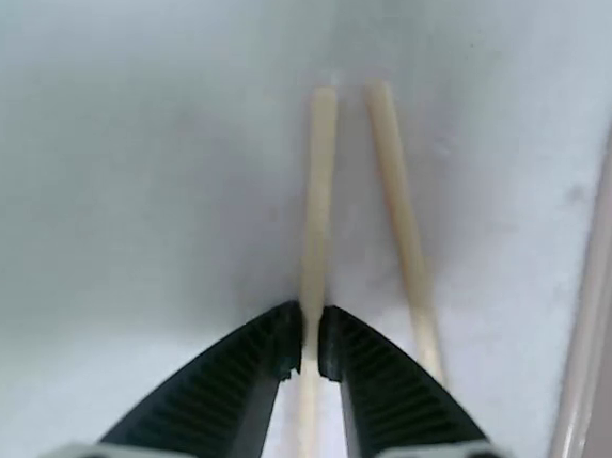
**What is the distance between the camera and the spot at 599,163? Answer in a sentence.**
In camera coordinates, the spot at 599,163 has a depth of 14.0cm.

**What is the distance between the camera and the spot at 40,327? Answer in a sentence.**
In camera coordinates, the spot at 40,327 has a depth of 13.3cm.

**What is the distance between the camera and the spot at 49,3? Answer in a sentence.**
In camera coordinates, the spot at 49,3 has a depth of 11.5cm.

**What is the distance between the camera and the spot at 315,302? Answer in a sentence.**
In camera coordinates, the spot at 315,302 has a depth of 14.1cm.

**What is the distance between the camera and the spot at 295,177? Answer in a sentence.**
In camera coordinates, the spot at 295,177 has a depth of 13.2cm.

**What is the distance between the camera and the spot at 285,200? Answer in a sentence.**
In camera coordinates, the spot at 285,200 has a depth of 13.3cm.

